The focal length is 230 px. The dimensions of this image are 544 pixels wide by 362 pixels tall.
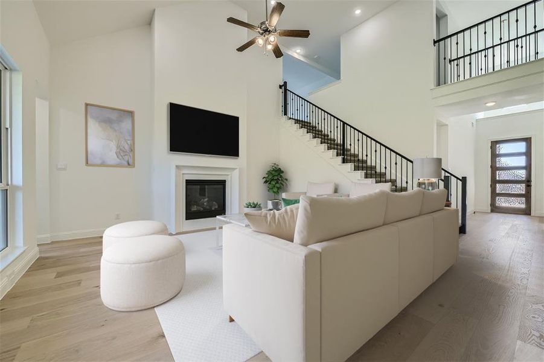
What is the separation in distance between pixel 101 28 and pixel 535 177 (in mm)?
10930

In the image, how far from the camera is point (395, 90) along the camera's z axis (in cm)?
544

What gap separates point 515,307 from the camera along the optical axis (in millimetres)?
1854

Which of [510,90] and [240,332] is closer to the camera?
[240,332]

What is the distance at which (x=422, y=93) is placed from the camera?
16.4ft

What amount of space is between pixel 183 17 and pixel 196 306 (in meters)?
5.02

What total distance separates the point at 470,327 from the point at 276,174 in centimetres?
461

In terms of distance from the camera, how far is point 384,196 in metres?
1.63

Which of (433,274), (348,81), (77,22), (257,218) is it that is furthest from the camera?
(348,81)

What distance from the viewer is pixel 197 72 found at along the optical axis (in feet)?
15.1

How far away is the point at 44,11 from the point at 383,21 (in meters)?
6.49

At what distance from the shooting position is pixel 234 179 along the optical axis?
5.06 meters

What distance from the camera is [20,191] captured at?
8.30ft

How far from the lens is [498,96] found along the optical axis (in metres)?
4.18

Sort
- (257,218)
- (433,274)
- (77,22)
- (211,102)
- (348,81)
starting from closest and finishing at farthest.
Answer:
(257,218) < (433,274) < (77,22) < (211,102) < (348,81)

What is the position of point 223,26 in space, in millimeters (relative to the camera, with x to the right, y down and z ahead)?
(-1054, -3326, 4984)

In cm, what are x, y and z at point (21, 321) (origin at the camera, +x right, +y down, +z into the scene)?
(-180, 101, 166)

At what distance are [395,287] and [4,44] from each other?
393cm

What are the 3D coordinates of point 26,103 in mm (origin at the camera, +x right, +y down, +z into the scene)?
(-2792, -882, 2627)

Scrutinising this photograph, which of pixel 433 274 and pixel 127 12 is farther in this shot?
pixel 127 12

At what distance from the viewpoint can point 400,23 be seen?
5.36 m

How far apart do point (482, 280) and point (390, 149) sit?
115 inches

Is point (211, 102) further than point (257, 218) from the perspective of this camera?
Yes
